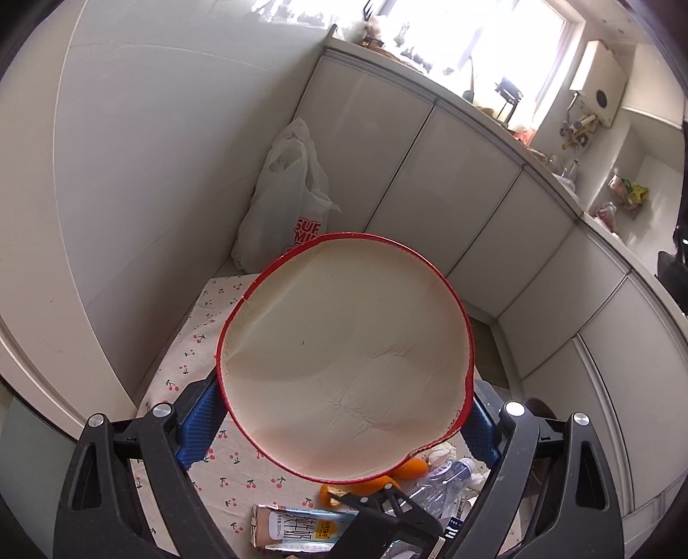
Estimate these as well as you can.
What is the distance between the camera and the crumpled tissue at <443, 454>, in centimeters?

approx. 29.8 centimeters

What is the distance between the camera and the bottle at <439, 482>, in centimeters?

approx. 24.8 centimeters

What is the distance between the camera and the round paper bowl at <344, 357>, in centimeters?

approx. 10.0 centimeters

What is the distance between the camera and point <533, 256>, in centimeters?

approx. 91.8 centimeters

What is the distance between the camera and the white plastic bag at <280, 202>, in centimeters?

approx. 70.4 centimeters

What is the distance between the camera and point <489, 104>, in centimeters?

approx. 90.4 centimeters

